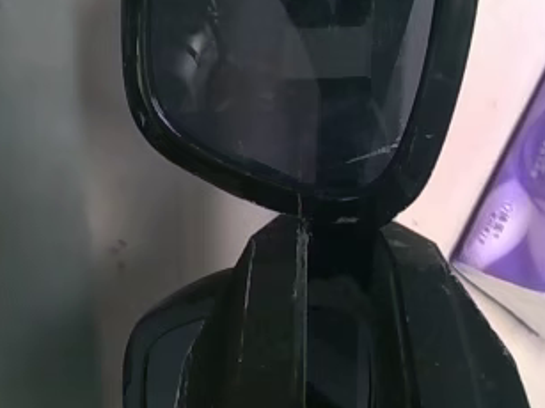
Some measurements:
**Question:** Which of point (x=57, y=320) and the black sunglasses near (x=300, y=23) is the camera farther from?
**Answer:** point (x=57, y=320)

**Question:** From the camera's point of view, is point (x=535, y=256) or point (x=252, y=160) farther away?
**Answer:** point (x=535, y=256)

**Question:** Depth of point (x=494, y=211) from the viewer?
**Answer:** 0.273 m

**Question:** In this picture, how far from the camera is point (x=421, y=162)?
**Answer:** 0.111 m

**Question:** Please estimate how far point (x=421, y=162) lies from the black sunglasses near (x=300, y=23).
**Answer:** 0.029 m

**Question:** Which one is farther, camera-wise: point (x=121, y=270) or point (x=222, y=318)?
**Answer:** point (x=121, y=270)

